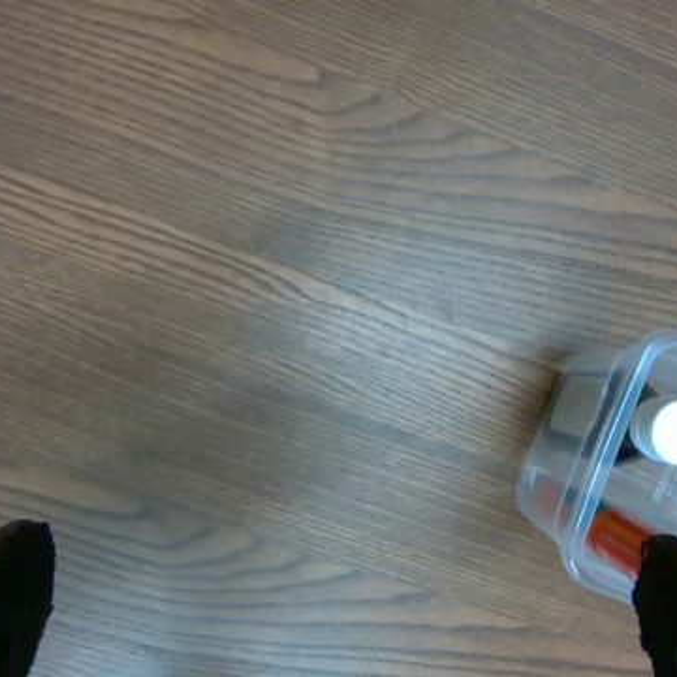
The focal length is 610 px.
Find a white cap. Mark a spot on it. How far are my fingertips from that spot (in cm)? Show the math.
Where the fingertips would meet: pixel (336, 556), depth ~ 9.5 cm
White cap: pixel (672, 422), depth ~ 27.4 cm
Forward = object depth - fingertip depth = 27.4 - 9.5 = 17.9 cm
Right of the fingertips ~ 14.9 cm
Down from the fingertips ~ 0.3 cm
Distance = sqrt(forward**2 + right**2 + down**2) = sqrt(17.9**2 + 14.9**2 + 0.3**2) = 23.3 cm
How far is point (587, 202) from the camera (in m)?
0.391
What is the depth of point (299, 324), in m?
0.370
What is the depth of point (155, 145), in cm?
36.0
